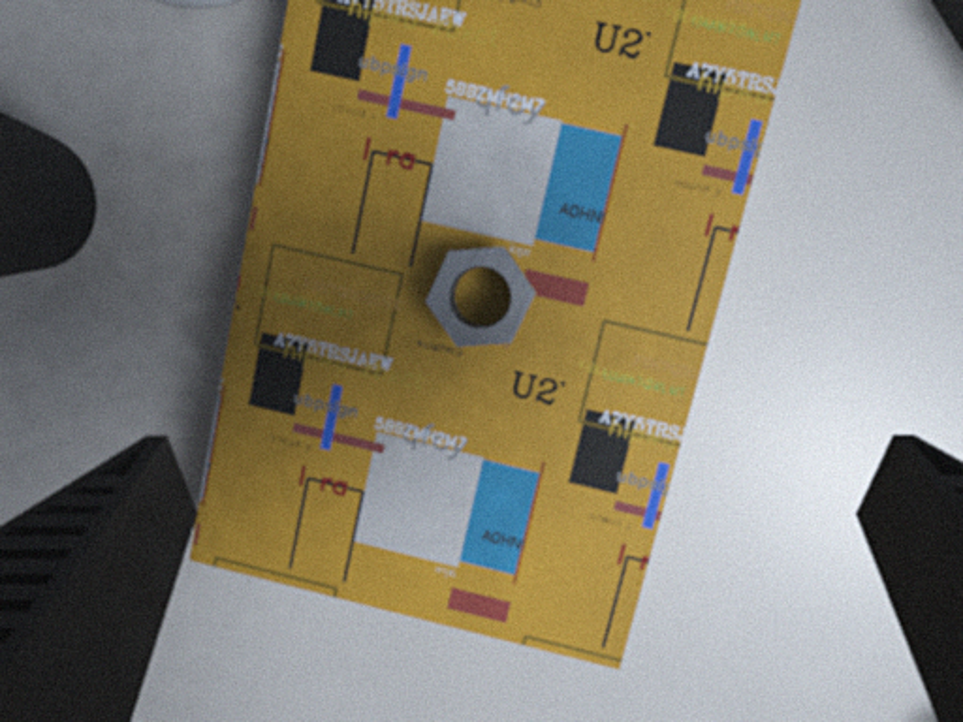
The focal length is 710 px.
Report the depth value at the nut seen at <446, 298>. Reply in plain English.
192 mm.
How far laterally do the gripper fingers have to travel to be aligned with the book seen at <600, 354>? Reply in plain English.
Close to 27 mm right.
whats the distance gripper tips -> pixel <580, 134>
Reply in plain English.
The fingertips are 123 mm from pixel <580, 134>.
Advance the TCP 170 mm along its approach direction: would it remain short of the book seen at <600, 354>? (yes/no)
No.
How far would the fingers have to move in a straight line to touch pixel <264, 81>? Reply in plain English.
183 mm from the fingertips.
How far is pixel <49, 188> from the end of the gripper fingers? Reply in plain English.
186 mm from the fingertips.
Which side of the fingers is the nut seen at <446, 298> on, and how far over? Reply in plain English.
Best guess: 17 mm left.
